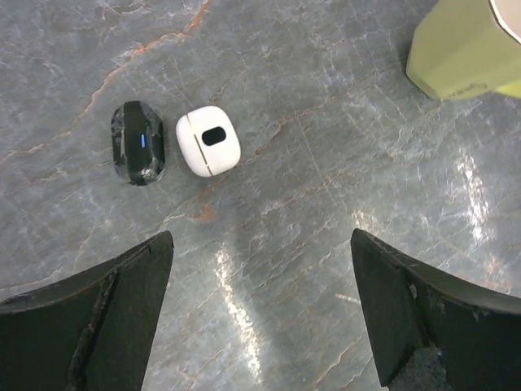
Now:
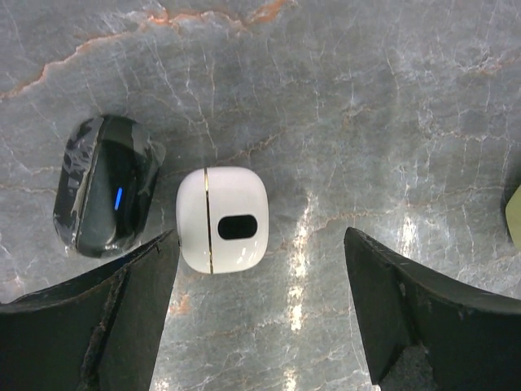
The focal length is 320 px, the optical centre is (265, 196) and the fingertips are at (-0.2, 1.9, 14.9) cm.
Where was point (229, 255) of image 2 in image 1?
[216, 156]
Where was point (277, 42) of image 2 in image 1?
[205, 35]
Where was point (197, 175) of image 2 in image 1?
[183, 118]
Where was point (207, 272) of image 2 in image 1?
[209, 175]
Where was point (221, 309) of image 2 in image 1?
[232, 208]
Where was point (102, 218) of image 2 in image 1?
[137, 153]
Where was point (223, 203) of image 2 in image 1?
[200, 125]
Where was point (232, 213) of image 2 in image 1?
[207, 129]
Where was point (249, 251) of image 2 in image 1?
[228, 150]
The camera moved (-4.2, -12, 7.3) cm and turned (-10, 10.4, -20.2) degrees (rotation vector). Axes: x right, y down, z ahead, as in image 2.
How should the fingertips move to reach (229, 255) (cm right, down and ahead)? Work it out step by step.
Match in image 1: (216, 156)
Lens distortion: small
With the camera's turn undone = (216, 156) rotated by (10, -10.4, 20.2) degrees = (181, 69)
Shift in y = 69 - 255 = -186 px
Pixels from centre = 69 - 196 = -127 px
Depth = (focal length × move down - pixels from centre × move ahead) / shift = (320 × (-12) - (-127) × 7.3) / (-186) = (-3840 - (-927.1)) / (-186) = -2912.9 / (-186) = 15.7 cm
Right of the camera = (x - centre x) × depth / focal length = (229 - 265) × 15.7 / 320 = -1.8 cm
Down from the camera = (y - centre y) × depth / focal length = (255 - 196) × 15.7 / 320 = 2.9 cm
From the fingertips = (right, down, depth) - fingertips = (-1.8, 2.9, 15.7) - (-0.2, 1.9, 14.9) = (-1.6, 1.0, 0.8) cm
Between the fingers? maybe
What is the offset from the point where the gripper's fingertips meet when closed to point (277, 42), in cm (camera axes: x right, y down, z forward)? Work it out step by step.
Match in image 1: (205, 35)
Lens distortion: small
With the camera's turn undone = (205, 35) rotated by (10, -10.4, 20.2) degrees = (213, -74)
Shift in y = -74 - 42 = -116 px
Pixels from centre = -74 - 196 = -270 px
Depth = (focal length × move down - pixels from centre × move ahead) / shift = (320 × (-12) - (-270) × 7.3) / (-116) = (-3840 - (-1971)) / (-116) = -1869 / (-116) = 16.1 cm
Right of the camera = (x - centre x) × depth / focal length = (277 - 265) × 16.1 / 320 = 0.6 cm
Down from the camera = (y - centre y) × depth / focal length = (42 - 196) × 16.1 / 320 = -7.7 cm
From the fingertips = (right, down, depth) - fingertips = (0.6, -7.7, 16.1) - (-0.2, 1.9, 14.9) = (0.8, -9.6, 1.2) cm
Between the fingers? no
